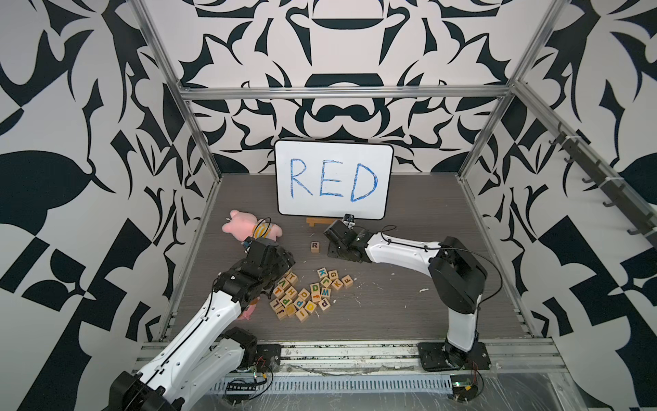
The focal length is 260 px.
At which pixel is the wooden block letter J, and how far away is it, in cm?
(325, 282), 87.6 cm
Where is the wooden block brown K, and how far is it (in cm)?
(337, 284), 87.2 cm
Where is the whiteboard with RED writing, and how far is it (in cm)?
(314, 178), 95.5 cm
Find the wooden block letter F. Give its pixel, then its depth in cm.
(347, 280), 87.8 cm
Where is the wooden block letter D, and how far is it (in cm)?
(315, 288), 86.2 cm
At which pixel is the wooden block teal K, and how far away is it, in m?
(322, 272), 0.899 m
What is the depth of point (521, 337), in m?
0.800
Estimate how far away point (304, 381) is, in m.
0.723
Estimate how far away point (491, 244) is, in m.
1.058
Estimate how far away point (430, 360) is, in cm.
74.7
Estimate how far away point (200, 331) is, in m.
0.469
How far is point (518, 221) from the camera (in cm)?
92.4
